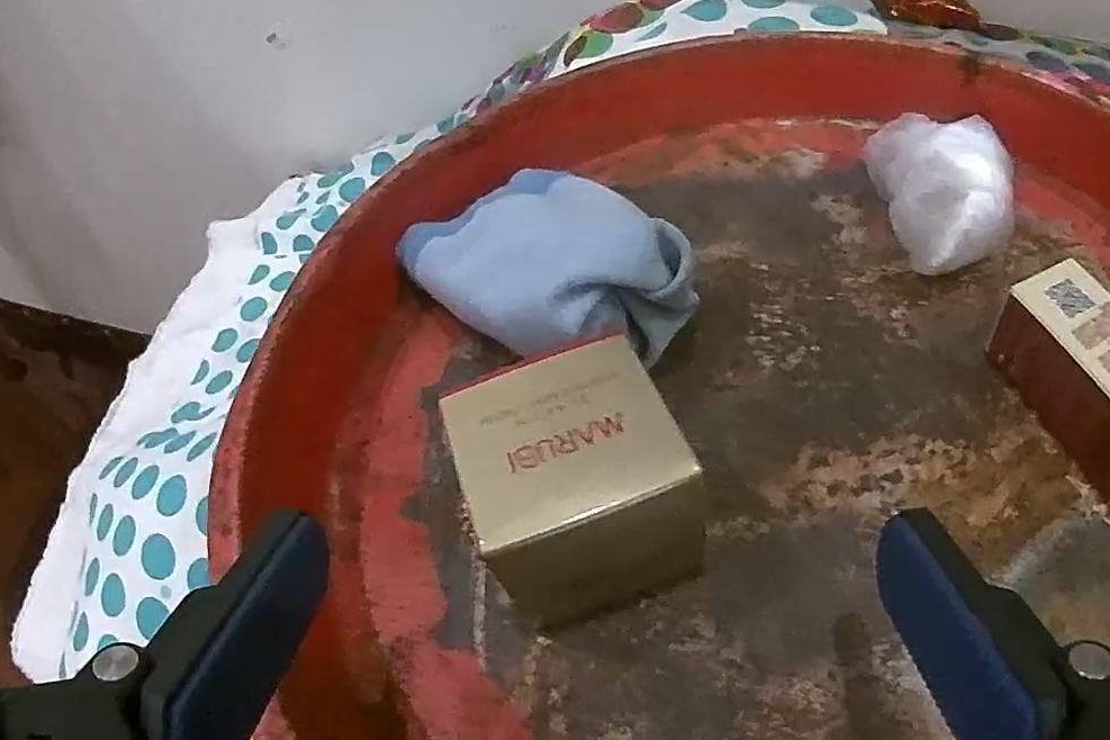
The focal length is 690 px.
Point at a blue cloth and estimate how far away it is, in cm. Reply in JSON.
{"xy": [550, 270], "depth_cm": 17.5}
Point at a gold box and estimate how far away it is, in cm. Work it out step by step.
Pixel: (572, 478)
Opposite edges: (469, 523), (688, 443)
Size in the image = sqrt((688 - 469)^2 + (523 - 443)^2) = 233 px
Real size: about 4.4 cm
Distance = focal length * real size / size in the image = 690 * 4.4 / 233 = 13.0 cm
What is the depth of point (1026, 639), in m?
0.07
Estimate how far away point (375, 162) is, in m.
0.54
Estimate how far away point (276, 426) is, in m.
0.17
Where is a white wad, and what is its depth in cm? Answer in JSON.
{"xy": [944, 191], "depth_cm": 18.9}
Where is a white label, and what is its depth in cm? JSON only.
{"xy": [1101, 377], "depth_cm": 13.9}
